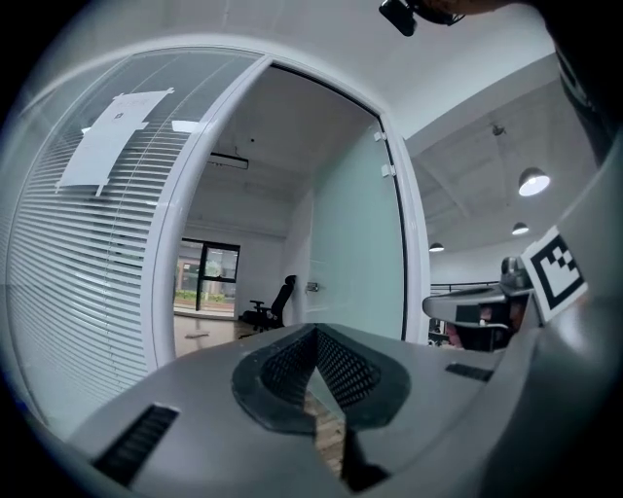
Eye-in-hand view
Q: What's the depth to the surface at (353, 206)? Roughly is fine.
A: The depth is 40 inches.
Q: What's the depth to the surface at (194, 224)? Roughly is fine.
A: The depth is 106 inches.
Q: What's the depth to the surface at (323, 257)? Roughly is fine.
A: The depth is 50 inches.
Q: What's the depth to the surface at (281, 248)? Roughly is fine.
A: The depth is 145 inches.
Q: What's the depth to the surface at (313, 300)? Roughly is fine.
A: The depth is 52 inches.
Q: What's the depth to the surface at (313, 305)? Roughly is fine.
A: The depth is 51 inches.
